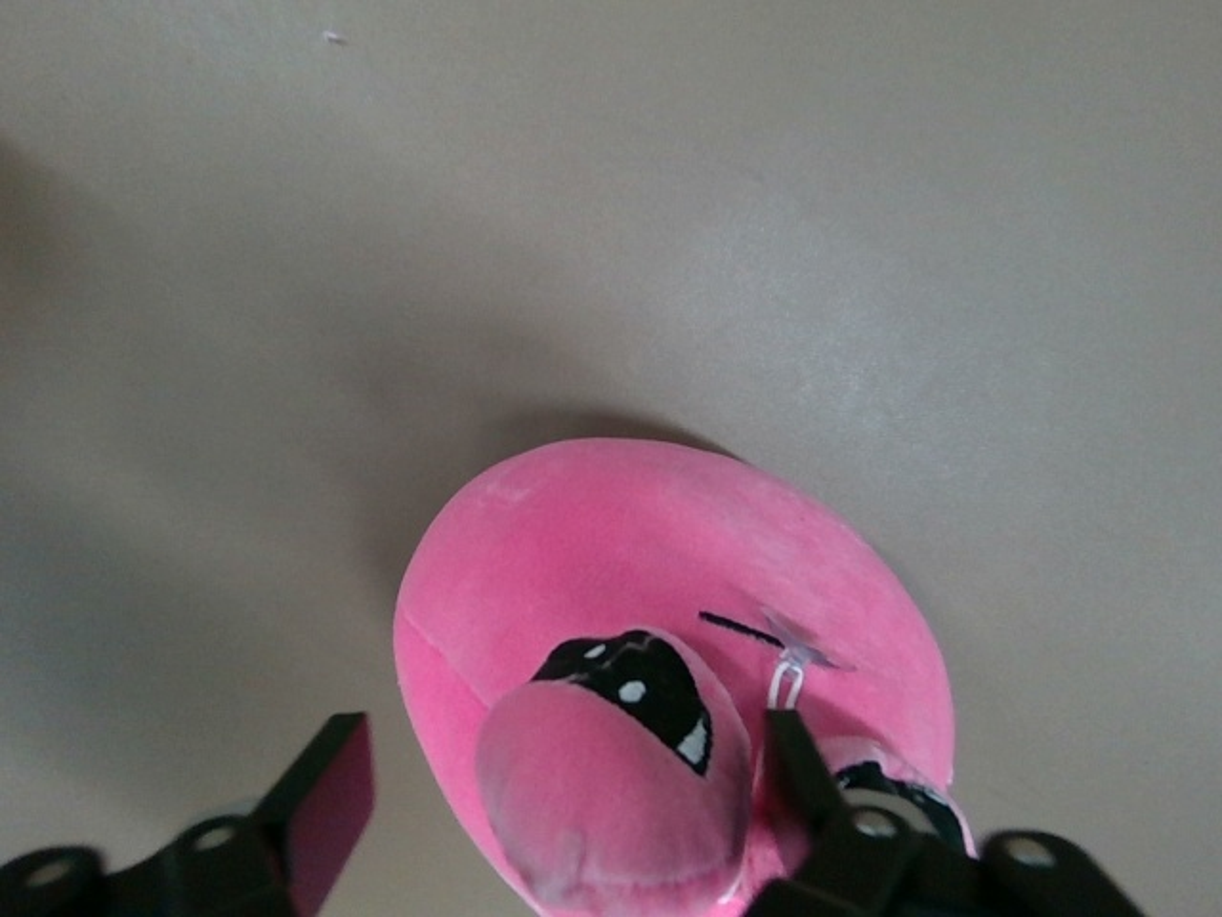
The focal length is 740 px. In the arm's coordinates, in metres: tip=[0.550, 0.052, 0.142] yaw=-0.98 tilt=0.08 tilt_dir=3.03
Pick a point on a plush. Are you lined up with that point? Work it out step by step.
Plush: at (613, 600)
Going straight down, the gripper lands at: (583, 647)
Offset right in the image ≈ 0.009 m
Offset up in the image ≈ 0.011 m
Image right, in the arm's axes = (cos(yaw), sin(yaw)) = (cos(-0.98), sin(-0.98)) = (0.557, -0.830)
Image up, in the arm's axes = (-sin(yaw), cos(yaw)) = (0.830, 0.557)
Move = offset right * image right + offset up * image up = 0.009 * (0.557, -0.830) + 0.011 * (0.830, 0.557) = (0.014, -0.001) m
Goal = tip + move = (0.550, 0.052) + (0.014, -0.001) = (0.564, 0.051) m
Length of the move = sqrt(0.014^2 + (-0.001)^2) = 0.014 m
Lined up (within 0.02 m)? 0.014 < 0.02, so yes
